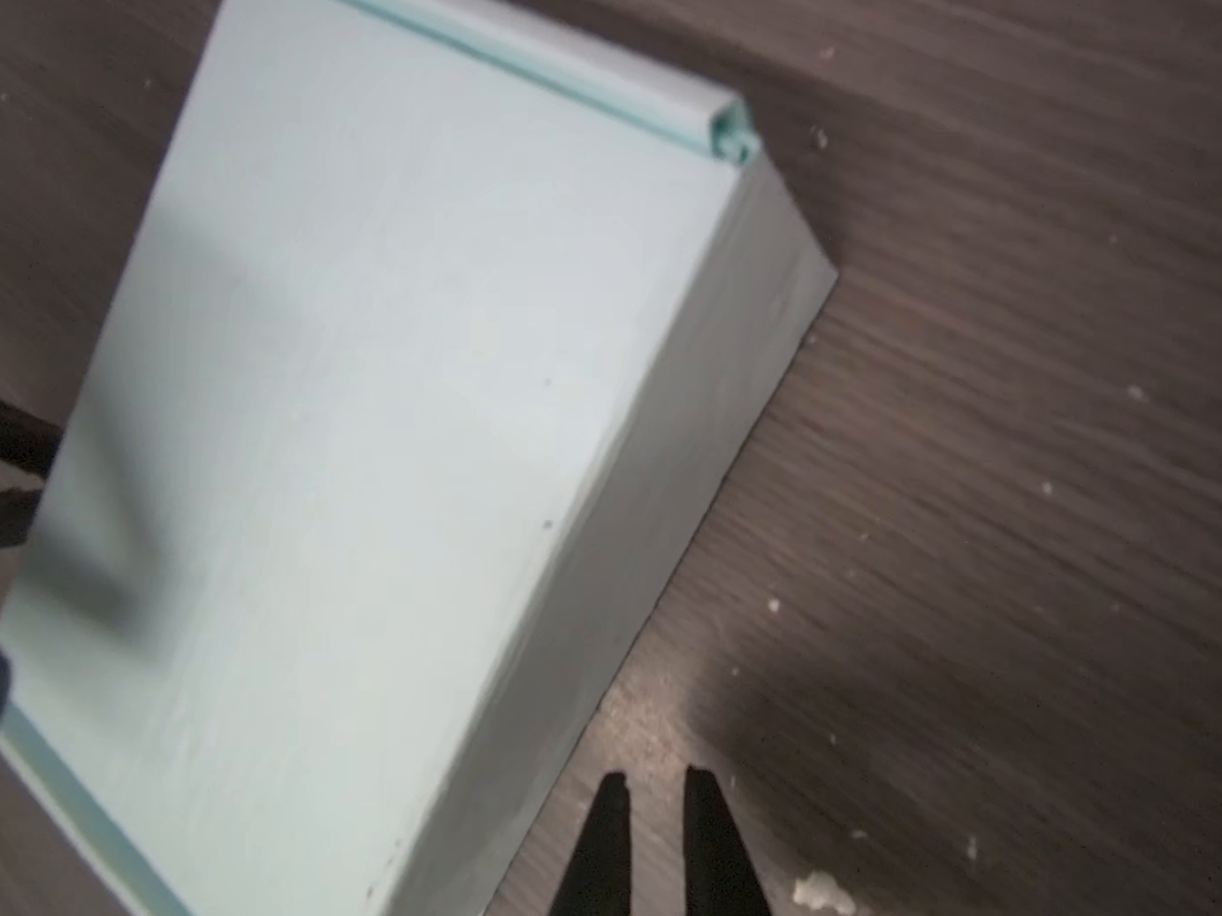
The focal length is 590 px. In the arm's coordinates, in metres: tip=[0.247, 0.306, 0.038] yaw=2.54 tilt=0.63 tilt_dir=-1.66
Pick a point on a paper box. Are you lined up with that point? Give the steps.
Paper box: pixel (477, 281)
Where the gripper would land, going straight down: (652, 801)
Error right in the image ≈ -0.020 m
Error up in the image ≈ 0.075 m
Image right, in the arm's axes = (cos(yaw), sin(yaw)) = (cos(2.54), sin(2.54)) = (-0.824, 0.566)
Image up, in the arm's axes = (-sin(yaw), cos(yaw)) = (-0.566, -0.824)
Move = error right × image right + error up × image up = -0.020 × (-0.824, 0.566) + 0.075 × (-0.566, -0.824) = (-0.026, -0.073) m
New position = tip + move = (0.247, 0.306) + (-0.026, -0.073) = (0.221, 0.233) m
Distance to move = √((-0.026)² + (-0.073)²) = 0.077 m
Lined up (within 0.02 m)? 0.077 ≥ 0.02, so no
